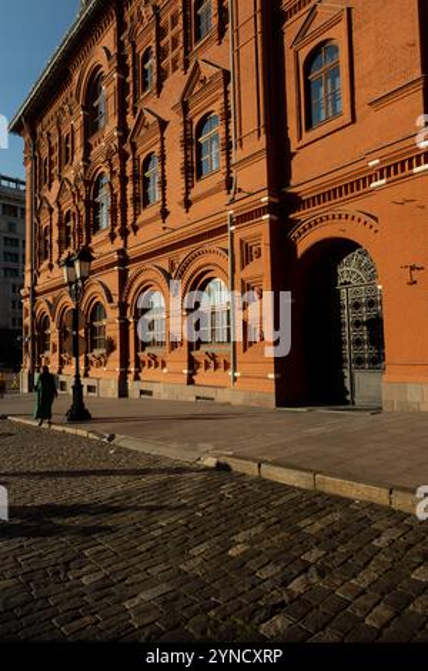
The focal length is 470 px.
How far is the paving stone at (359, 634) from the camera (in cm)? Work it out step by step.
Endpoints: (345, 637), (377, 637)
Physical size ≈ 18.2 cm
Size in pixels = 377 − 345 = 32 px
Distance from the camera = focal length × physical size ÷ size in pixels = 470 × 18.2 ÷ 32 = 267.3 cm
